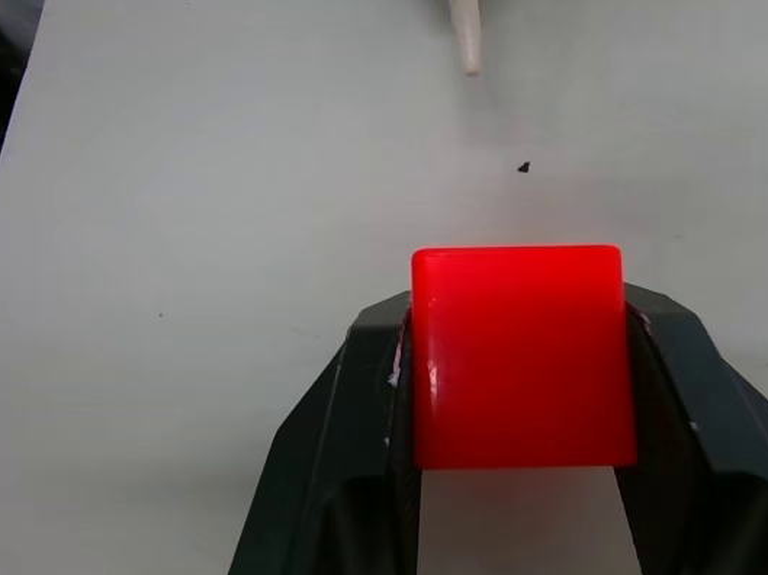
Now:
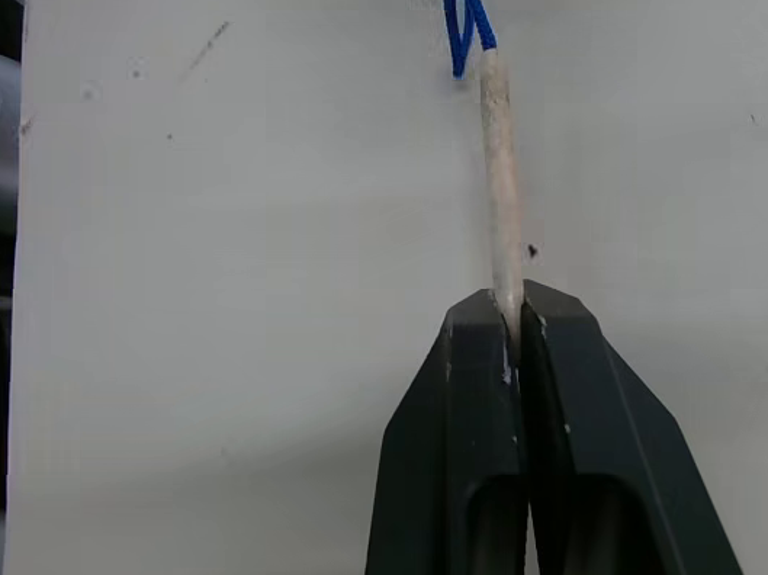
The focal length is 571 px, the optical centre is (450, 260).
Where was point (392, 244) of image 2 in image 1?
[379, 132]
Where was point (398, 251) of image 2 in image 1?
[383, 140]
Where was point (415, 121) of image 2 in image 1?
[435, 14]
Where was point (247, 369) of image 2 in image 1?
[207, 229]
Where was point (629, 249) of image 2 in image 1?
[633, 181]
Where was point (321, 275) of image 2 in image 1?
[301, 151]
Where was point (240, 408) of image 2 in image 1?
[191, 265]
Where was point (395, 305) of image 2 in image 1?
[366, 193]
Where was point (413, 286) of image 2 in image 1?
[389, 177]
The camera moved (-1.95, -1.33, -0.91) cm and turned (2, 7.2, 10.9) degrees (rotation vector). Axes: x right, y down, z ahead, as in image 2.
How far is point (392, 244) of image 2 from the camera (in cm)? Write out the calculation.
Same point in image 1: (379, 132)
Lens distortion: small
With the camera's turn undone = (379, 132) rotated by (-2, -7.2, -10.9) degrees = (284, 172)
Disparity in x = 284 - 392 = -108 px
Pixels from centre = 284 - 450 = -166 px
Depth = (focal length * move right - pixels from centre * move ahead) / disparity = (571 * (-1.95) - (-166) * (-0.91)) / (-108) = (-1113.45 - 151.06) / (-108) = -1264.51 / (-108) = 11.7 cm
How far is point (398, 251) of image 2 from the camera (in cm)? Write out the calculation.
Same point in image 1: (383, 140)
Lens distortion: small
With the camera's turn undone = (383, 140) rotated by (-2, -7.2, -10.9) degrees = (290, 180)
Disparity in x = 290 - 398 = -108 px
Pixels from centre = 290 - 450 = -160 px
Depth = (focal length * move right - pixels from centre * move ahead) / disparity = (571 * (-1.95) - (-160) * (-0.91)) / (-108) = (-1113.45 - 145.6) / (-108) = -1259.05 / (-108) = 11.7 cm
